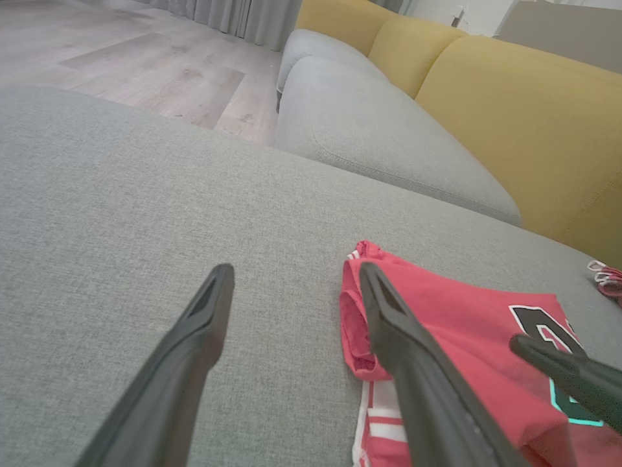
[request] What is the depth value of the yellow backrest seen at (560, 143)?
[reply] 78.0 cm
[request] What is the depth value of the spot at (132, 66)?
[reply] 158.4 cm
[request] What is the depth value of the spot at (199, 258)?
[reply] 22.6 cm
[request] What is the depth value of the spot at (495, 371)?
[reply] 20.2 cm
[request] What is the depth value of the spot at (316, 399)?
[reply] 18.2 cm
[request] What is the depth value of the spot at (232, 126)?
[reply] 141.7 cm
